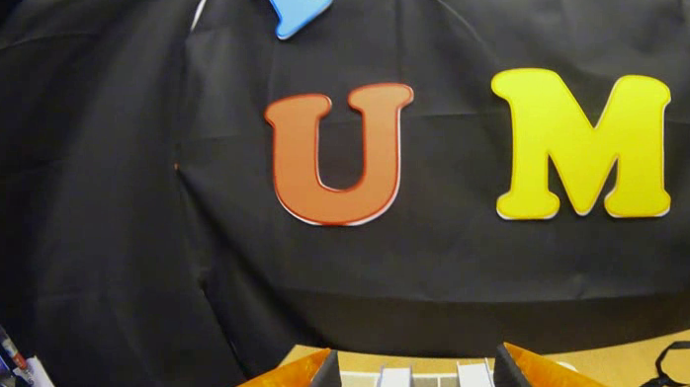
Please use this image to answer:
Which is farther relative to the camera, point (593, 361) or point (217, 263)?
point (217, 263)

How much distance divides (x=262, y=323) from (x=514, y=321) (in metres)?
0.589

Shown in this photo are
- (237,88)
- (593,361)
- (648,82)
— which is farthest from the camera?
(237,88)

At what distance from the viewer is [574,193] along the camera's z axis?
39.8 cm

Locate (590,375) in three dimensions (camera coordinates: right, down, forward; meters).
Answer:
(0.440, 0.391, 0.354)

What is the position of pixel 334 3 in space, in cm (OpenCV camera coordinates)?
(-5.0, -45.6, 55.3)

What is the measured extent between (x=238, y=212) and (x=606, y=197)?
28.44 inches

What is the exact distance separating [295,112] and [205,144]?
0.815 feet

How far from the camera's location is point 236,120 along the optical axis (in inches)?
25.76

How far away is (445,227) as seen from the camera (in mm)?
503

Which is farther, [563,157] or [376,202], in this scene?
[376,202]

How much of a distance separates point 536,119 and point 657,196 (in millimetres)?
273

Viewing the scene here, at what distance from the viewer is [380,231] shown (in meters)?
0.552

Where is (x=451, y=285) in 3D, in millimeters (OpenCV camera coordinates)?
(184, 186, 508)

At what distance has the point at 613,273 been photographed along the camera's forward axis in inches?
15.12

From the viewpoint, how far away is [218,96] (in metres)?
0.662

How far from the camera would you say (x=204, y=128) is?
2.232 ft

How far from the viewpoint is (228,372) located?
0.723 meters

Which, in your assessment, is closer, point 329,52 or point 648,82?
point 648,82

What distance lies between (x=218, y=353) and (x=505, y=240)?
2.602 feet

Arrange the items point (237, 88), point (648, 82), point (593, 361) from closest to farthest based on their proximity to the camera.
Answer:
point (648, 82), point (593, 361), point (237, 88)

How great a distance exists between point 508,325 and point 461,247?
0.205 metres

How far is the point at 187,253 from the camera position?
0.704 metres
